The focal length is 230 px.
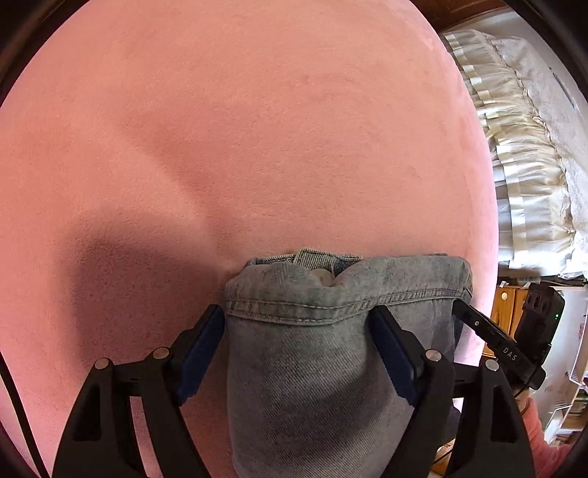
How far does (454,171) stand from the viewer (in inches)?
8.87

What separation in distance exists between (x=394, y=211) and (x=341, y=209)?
5.3 centimetres

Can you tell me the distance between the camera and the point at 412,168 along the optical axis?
0.172 metres

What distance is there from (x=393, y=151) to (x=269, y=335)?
16.3 cm

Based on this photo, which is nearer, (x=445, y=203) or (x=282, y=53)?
(x=282, y=53)

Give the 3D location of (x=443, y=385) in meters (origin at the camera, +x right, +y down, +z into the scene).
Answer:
(0.047, 0.043, 0.050)

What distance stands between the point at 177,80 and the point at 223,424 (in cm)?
19.7

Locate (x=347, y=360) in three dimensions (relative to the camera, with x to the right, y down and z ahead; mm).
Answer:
(24, 48, 88)

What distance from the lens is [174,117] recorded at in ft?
0.288

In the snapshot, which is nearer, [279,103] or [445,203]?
[279,103]

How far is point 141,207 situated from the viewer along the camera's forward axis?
0.269 feet

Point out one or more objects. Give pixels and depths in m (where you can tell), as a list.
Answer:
- cream ruffled cover (525, 176)
- wooden cabinet (508, 298)
- pink plush blanket (257, 128): 0.108 m

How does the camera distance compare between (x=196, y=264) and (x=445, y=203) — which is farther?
(x=445, y=203)

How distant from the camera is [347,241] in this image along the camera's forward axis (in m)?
0.132

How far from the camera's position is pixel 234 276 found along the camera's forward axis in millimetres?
101

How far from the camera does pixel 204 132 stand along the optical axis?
0.313ft

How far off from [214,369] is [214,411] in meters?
0.029

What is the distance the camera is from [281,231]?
11.2cm
